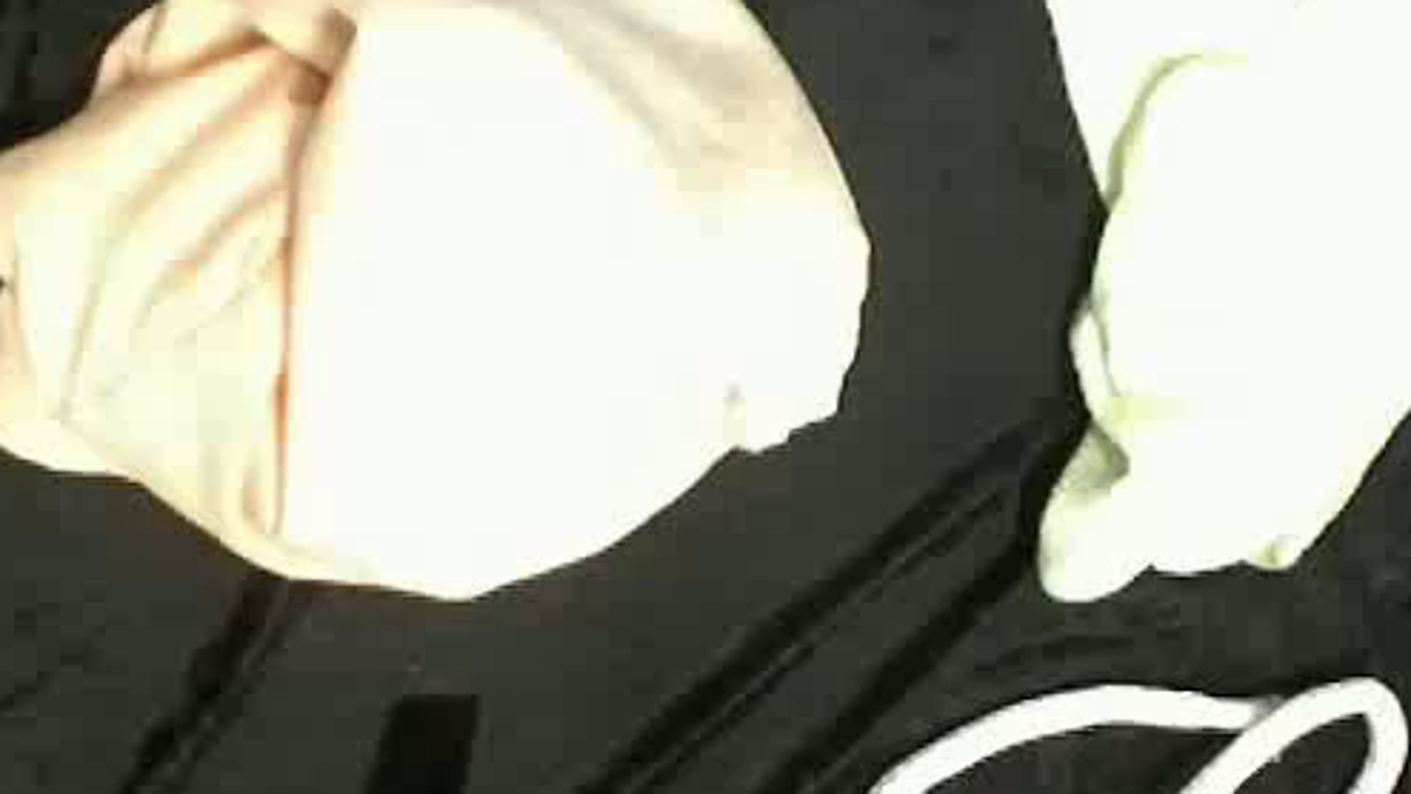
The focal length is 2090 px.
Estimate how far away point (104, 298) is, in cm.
55.4
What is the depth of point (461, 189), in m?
0.520
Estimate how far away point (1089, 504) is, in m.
0.714
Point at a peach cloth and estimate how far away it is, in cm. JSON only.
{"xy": [418, 247], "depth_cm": 52.5}
